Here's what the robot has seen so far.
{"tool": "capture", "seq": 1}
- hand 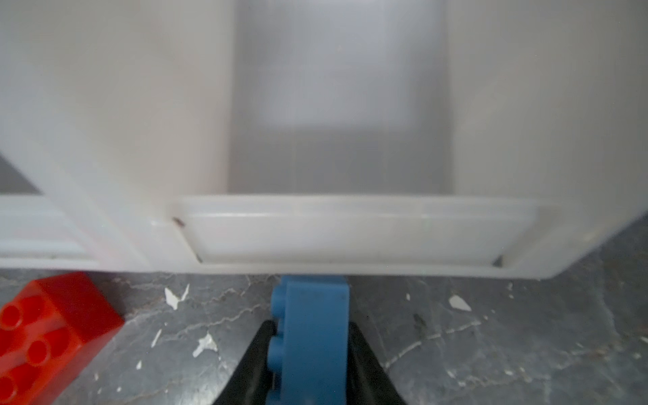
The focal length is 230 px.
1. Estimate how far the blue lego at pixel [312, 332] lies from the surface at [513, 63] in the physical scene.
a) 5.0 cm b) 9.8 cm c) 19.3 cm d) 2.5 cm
b) 9.8 cm
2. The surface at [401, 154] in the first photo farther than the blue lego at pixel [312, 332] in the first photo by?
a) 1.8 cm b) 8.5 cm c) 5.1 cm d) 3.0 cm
d) 3.0 cm
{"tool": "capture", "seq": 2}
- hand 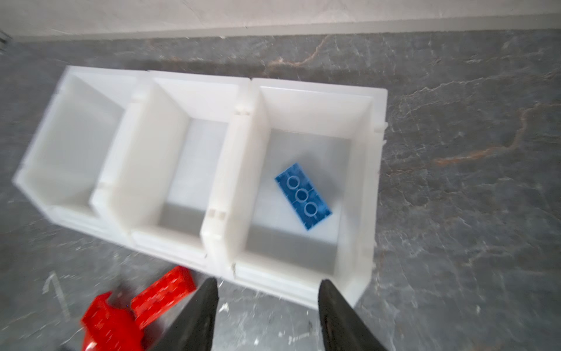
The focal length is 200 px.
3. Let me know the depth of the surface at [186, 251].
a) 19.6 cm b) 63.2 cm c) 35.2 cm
a) 19.6 cm
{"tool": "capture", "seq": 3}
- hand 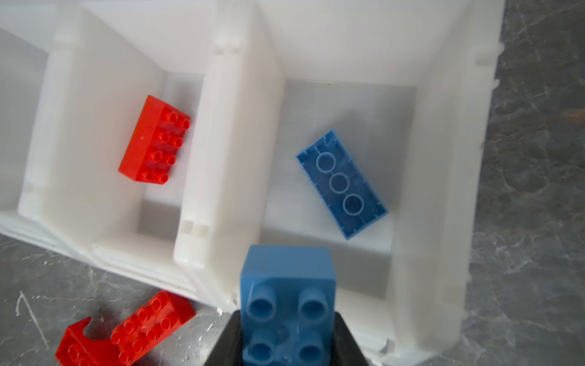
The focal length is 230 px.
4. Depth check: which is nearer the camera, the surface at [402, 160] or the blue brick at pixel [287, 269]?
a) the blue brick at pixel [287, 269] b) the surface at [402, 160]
a) the blue brick at pixel [287, 269]
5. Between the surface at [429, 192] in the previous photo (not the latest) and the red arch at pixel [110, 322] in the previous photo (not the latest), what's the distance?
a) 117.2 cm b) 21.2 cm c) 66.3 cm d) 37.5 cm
d) 37.5 cm
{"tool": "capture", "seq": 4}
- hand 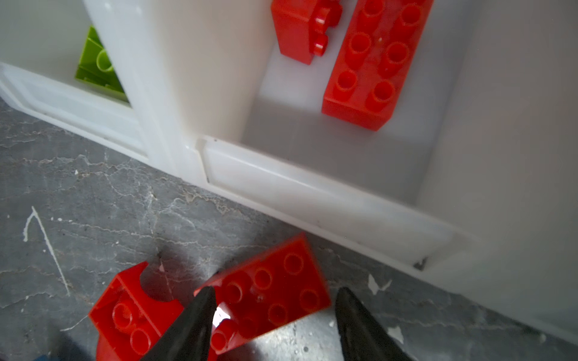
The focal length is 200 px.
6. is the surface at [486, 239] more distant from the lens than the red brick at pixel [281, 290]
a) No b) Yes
a) No
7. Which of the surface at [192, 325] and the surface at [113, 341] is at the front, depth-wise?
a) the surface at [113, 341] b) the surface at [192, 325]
b) the surface at [192, 325]
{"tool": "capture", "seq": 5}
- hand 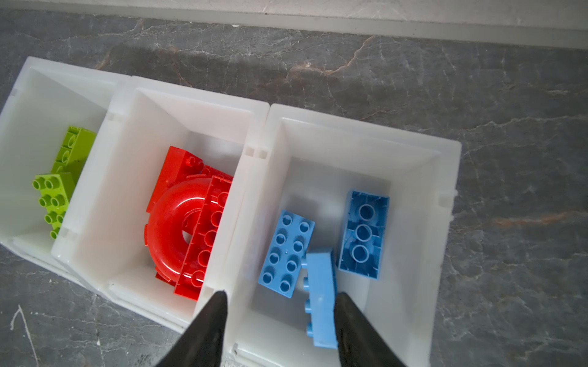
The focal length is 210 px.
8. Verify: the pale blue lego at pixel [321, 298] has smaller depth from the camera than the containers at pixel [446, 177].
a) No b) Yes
a) No
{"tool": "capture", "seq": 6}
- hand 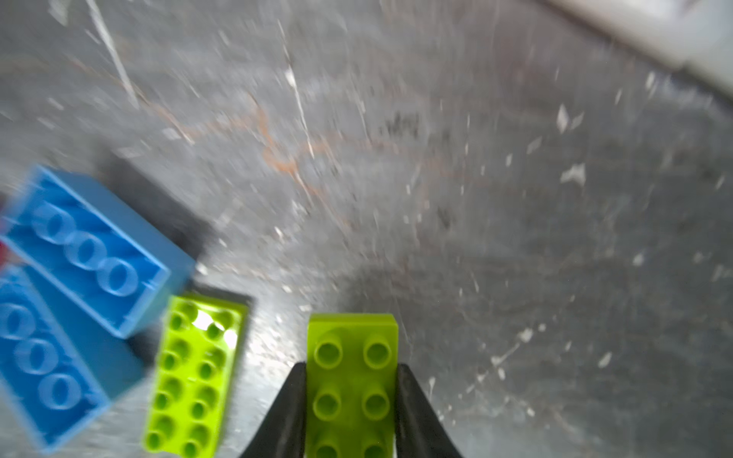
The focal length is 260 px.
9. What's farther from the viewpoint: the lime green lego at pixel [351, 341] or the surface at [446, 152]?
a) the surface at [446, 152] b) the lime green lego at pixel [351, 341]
a) the surface at [446, 152]
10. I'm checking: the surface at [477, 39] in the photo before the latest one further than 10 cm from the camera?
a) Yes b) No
a) Yes
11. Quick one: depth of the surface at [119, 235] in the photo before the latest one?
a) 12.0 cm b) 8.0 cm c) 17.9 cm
c) 17.9 cm
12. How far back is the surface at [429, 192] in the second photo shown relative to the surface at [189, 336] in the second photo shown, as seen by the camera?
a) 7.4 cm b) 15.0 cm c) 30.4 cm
b) 15.0 cm
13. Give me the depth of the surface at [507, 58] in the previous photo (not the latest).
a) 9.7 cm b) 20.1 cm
b) 20.1 cm
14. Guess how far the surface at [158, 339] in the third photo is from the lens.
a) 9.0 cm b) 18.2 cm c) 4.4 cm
b) 18.2 cm
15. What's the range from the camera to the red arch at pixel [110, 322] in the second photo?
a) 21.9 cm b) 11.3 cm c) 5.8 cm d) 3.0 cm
a) 21.9 cm
